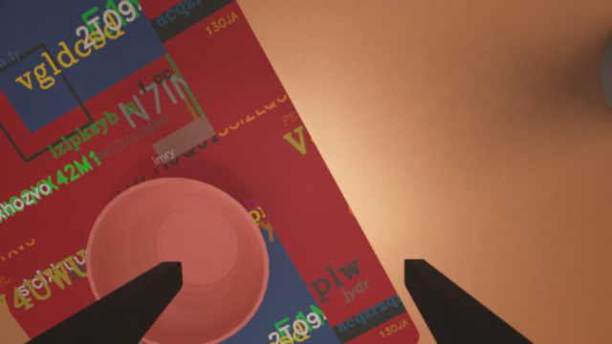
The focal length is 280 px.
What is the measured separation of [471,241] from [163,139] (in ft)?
0.876

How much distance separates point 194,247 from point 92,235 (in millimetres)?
69

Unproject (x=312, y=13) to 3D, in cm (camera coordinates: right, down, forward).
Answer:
(0.5, -11.9, 21.5)

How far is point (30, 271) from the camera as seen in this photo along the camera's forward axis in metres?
0.238

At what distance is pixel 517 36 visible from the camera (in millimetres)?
219

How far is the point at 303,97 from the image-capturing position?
8.77 inches

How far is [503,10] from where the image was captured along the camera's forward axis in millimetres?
216

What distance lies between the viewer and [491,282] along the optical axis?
245mm

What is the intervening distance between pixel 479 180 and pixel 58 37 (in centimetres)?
34.6

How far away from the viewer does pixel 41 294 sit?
0.241m

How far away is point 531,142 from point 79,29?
14.24 inches

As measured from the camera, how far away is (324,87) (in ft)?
0.728

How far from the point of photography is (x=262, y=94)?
222 mm

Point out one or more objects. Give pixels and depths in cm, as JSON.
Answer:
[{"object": "bowl", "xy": [190, 239], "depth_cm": 23.2}]

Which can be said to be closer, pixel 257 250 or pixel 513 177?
pixel 257 250

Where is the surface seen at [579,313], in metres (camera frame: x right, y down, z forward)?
(0.240, 0.125, 0.250)

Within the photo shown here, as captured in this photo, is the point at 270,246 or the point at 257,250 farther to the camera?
the point at 270,246
